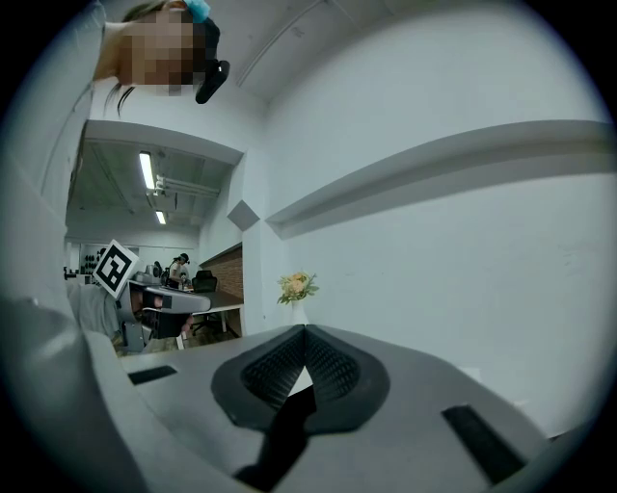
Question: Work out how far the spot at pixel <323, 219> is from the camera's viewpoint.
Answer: Looking through the camera, the spot at pixel <323, 219> is about 87.9cm away.

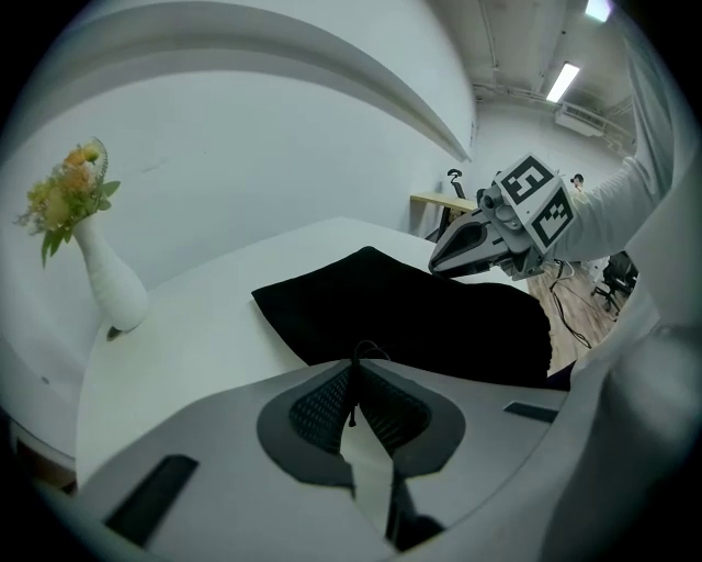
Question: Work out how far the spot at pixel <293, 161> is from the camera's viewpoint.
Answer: Looking through the camera, the spot at pixel <293, 161> is about 54.9cm away.

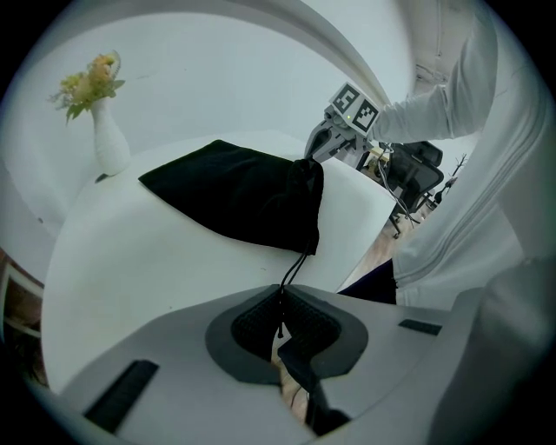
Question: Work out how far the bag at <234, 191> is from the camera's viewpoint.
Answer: Looking through the camera, the bag at <234, 191> is about 19.5cm away.

